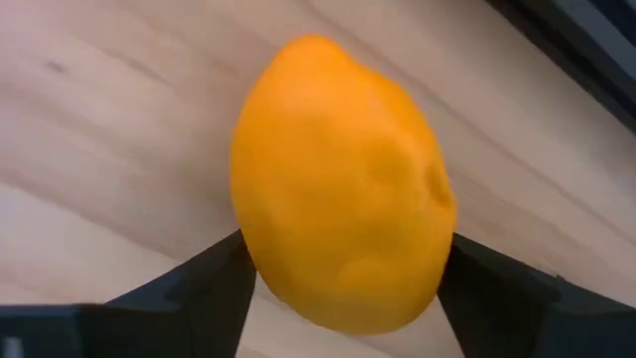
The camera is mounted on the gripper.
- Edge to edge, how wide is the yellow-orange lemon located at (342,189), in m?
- 0.067 m, roughly.
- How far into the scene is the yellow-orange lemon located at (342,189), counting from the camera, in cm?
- The camera is 7.5 cm from the yellow-orange lemon located at (342,189).
